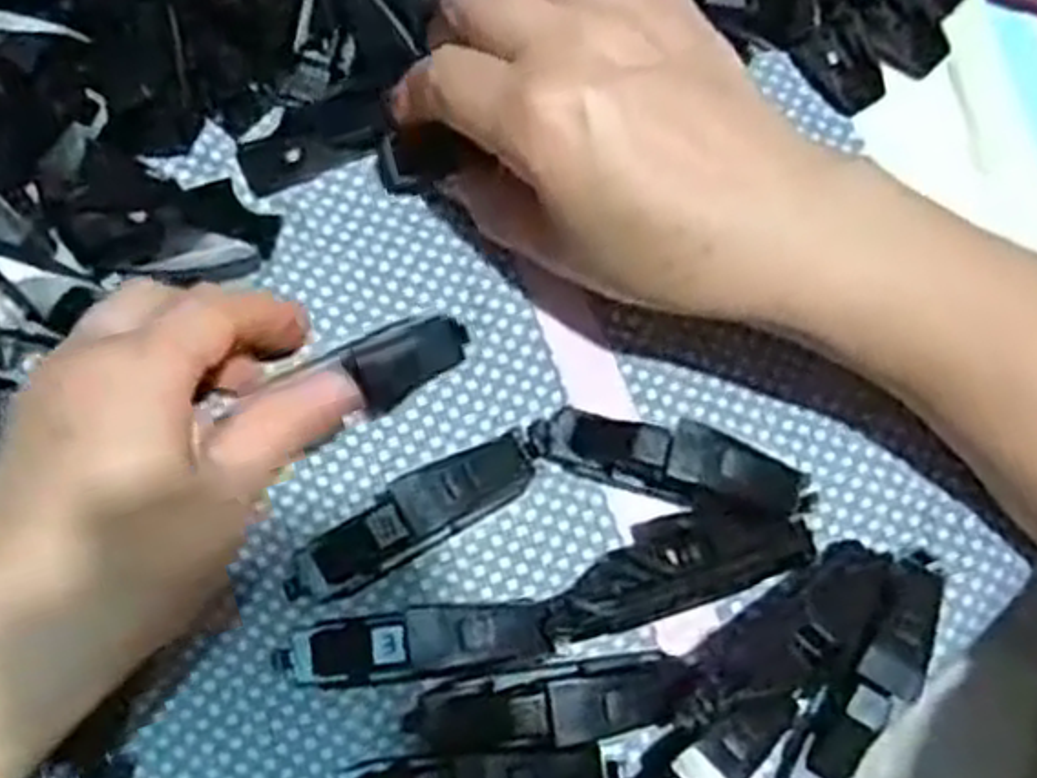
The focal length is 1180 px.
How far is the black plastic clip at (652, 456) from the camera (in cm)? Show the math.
Edge pixels: (528, 439), (807, 479)
Physical size ≈ 8.1 cm
Size in pixels = sqrt((807 - 528)^2 + (479 - 439)^2) = 282 px
Depth = focal length * physical size / size in pixels = 1180 * 8.1 / 282 = 33.9 cm
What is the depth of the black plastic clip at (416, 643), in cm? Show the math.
Edge pixels: (278, 662), (550, 627)
Physical size ≈ 7.6 cm
Size in pixels = sqrt((550 - 278)^2 + (662 - 627)^2) = 274 px
Depth = focal length * physical size / size in pixels = 1180 * 7.6 / 274 = 32.7 cm
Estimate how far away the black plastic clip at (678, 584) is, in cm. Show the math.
Edge pixels: (544, 609), (802, 521)
Physical size ≈ 7.8 cm
Size in pixels = sqrt((802 - 544)^2 + (609 - 521)^2) = 273 px
Depth = focal length * physical size / size in pixels = 1180 * 7.8 / 273 = 33.7 cm
